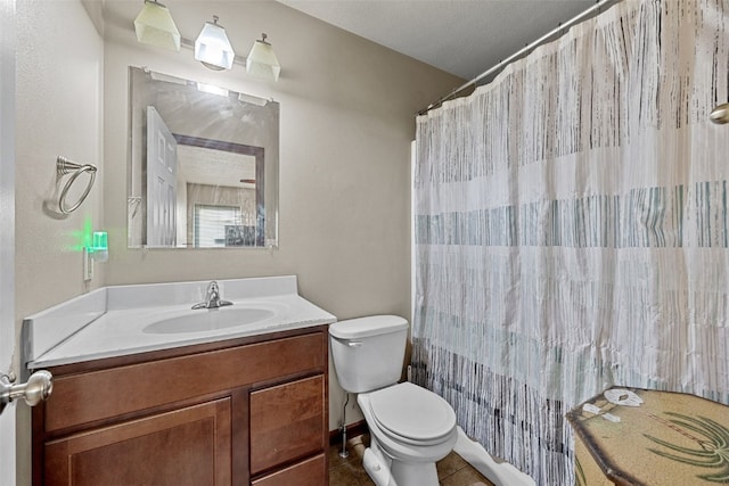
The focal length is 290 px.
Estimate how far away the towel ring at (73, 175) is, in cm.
91.8
